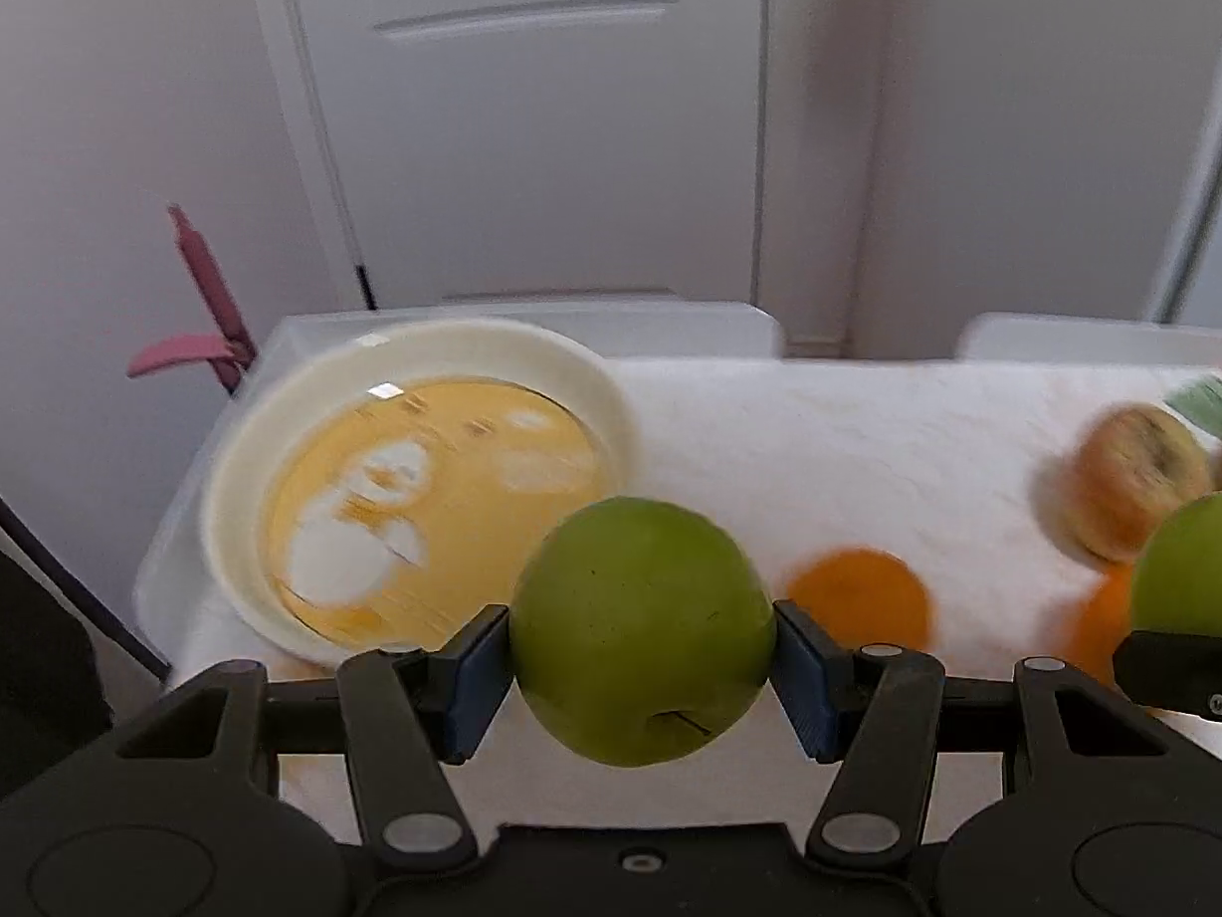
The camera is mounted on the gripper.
how wide would u say the green apple at pixel [639, 616] is
I need it in inches.
Answer:
My estimate is 1.9 inches.
Which sits in front relative to the camera, the large orange at pixel [860, 594] or the bowl?
Answer:
The large orange is closest.
Please give distance of the bowl at pixel [511, 351] from the large orange at pixel [860, 594]. I need it in inches.
Answer:
It comes to 8.4 inches.
